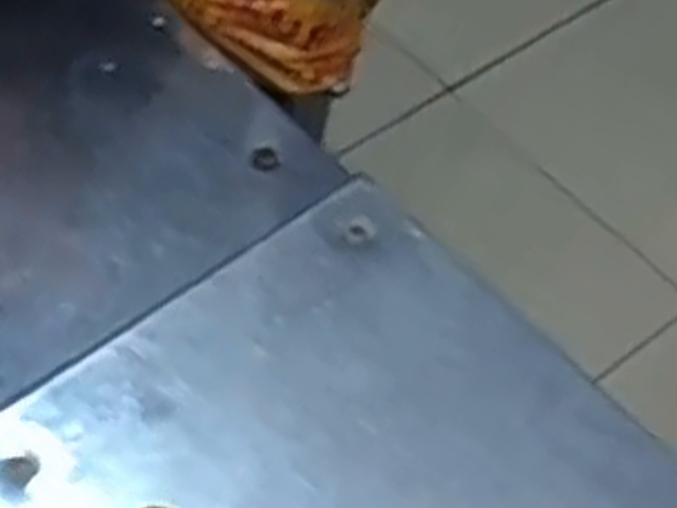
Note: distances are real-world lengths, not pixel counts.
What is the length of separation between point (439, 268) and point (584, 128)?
1435mm

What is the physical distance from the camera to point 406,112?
1.714 m

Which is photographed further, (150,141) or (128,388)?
(150,141)

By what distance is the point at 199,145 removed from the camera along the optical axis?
578 millimetres

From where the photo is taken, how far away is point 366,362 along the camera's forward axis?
509 mm

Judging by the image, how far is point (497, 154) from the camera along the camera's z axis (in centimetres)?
172.2

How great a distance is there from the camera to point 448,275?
54.2 cm

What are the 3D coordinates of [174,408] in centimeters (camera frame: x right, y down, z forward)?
(-6.1, 5.7, 49.2)

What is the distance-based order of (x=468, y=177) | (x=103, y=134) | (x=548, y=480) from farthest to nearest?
(x=468, y=177), (x=103, y=134), (x=548, y=480)

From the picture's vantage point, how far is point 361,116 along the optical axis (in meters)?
1.737

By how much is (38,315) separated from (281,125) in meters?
0.142

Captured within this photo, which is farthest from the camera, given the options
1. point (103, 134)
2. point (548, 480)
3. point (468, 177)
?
point (468, 177)

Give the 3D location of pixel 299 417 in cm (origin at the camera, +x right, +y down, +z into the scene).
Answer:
(-1.4, 6.0, 49.4)

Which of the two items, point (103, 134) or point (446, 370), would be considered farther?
point (103, 134)

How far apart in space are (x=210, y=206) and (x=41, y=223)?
71 millimetres

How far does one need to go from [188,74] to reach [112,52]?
0.038m

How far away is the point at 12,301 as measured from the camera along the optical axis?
0.508 meters

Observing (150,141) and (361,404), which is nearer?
(361,404)

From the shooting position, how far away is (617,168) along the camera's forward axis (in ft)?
6.353

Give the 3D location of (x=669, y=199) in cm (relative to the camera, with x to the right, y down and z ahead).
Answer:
(45.9, -7.4, 194.2)

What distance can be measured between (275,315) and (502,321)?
0.089m

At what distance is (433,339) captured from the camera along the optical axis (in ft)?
1.703

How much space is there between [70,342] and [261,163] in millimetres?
123
